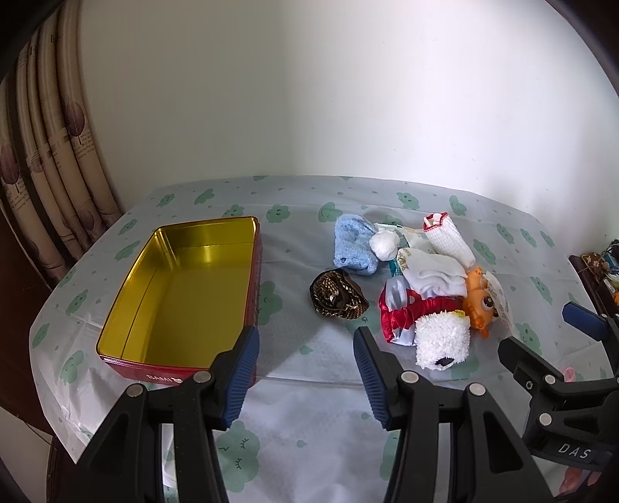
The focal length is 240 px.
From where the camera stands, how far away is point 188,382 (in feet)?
0.228

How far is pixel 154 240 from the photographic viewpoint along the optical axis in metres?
0.320

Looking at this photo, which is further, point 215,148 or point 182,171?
point 182,171

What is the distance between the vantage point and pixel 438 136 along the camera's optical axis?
41.5 centimetres

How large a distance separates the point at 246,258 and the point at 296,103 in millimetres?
357

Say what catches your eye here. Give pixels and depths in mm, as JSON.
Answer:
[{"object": "small pouch", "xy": [339, 296], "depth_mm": 266}, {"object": "gold-lined red tin box", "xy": [182, 286], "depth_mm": 320}, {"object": "table", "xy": [310, 406], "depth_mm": 194}]

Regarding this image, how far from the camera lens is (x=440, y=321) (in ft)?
0.630

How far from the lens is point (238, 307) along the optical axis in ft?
0.954

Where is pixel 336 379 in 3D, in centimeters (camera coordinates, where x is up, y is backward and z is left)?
(-11.0, -21.3, -3.0)

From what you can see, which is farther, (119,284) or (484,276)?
(119,284)

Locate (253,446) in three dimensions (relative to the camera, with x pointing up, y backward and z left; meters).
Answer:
(-0.159, -0.164, 0.046)

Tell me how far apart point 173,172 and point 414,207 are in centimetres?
65.1

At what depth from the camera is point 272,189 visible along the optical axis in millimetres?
511

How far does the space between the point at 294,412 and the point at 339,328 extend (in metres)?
0.105

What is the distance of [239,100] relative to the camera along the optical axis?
432 mm

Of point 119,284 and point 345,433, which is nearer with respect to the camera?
point 345,433

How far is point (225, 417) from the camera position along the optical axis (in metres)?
0.062

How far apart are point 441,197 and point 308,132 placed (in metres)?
0.339
